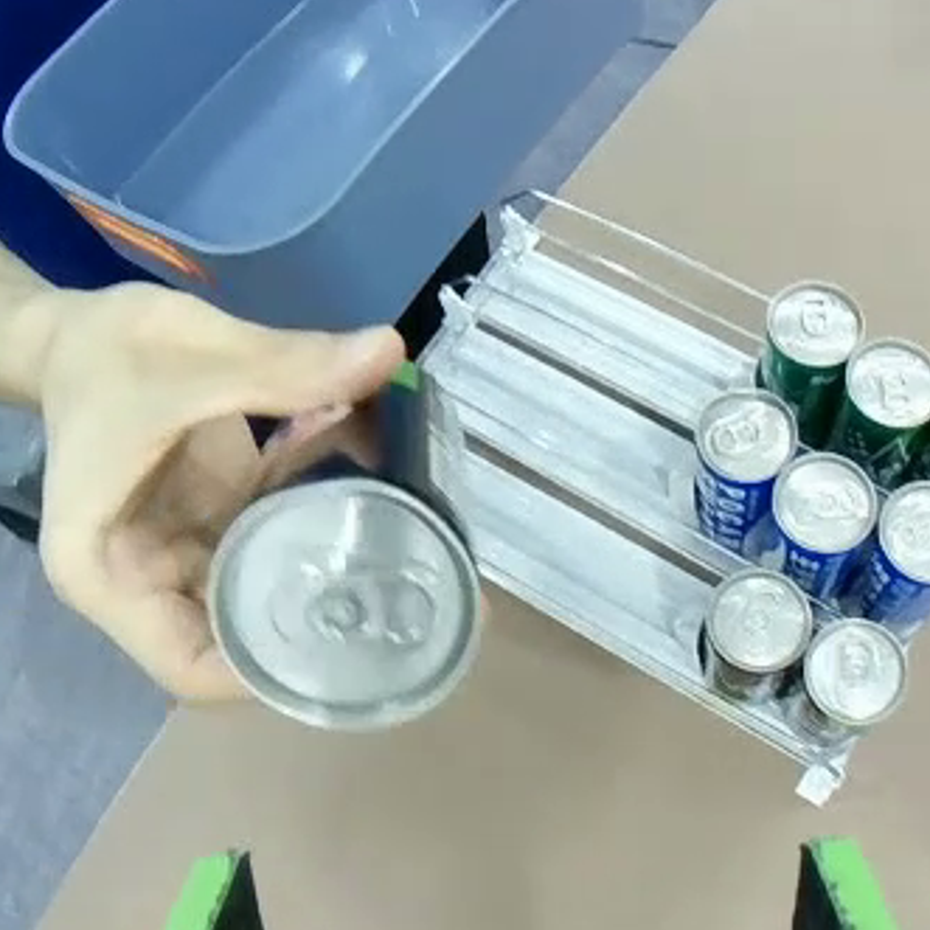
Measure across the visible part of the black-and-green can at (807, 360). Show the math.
Real size: about 4.3 cm
Edges: (766, 347), (844, 373)
Size in the image = sqrt((844 - 766)^2 + (373 - 347)^2) = 82 px
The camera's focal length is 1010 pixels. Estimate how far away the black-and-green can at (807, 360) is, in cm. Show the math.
Distance = focal length * real size / size in the image = 1010 * 4.3 / 82 = 53.0 cm
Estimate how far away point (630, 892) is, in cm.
57.7
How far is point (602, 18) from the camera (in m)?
0.455
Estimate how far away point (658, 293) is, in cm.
68.8
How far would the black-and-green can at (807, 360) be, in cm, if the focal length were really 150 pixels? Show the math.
Distance = focal length * real size / size in the image = 150 * 4.3 / 82 = 7.9 cm
